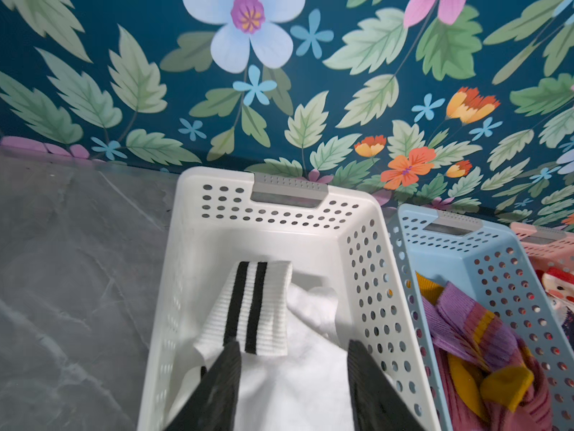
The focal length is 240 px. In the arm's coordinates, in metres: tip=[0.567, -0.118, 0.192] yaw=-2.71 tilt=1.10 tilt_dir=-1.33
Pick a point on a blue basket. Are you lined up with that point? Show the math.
Blue basket: pixel (447, 246)
Where the gripper would land if lowered straight down: (236, 375)
Error right in the picture ≈ 0.292 m
Error up in the picture ≈ 0.160 m
Picture right, in the arm's axes = (cos(yaw), sin(yaw)) = (cos(-2.71), sin(-2.71)) = (-0.908, -0.418)
Picture up, in the arm's axes = (-sin(yaw), cos(yaw)) = (0.418, -0.908)
Move = error right × picture right + error up × picture up = 0.292 × (-0.908, -0.418) + 0.160 × (0.418, -0.908) = (-0.198, -0.267) m
New position = tip + move = (0.567, -0.118) + (-0.198, -0.267) = (0.369, -0.385) m
Distance to move = √((-0.198)² + (-0.267)²) = 0.332 m
Lined up (within 0.02 m)? 0.332 ≥ 0.02, so no
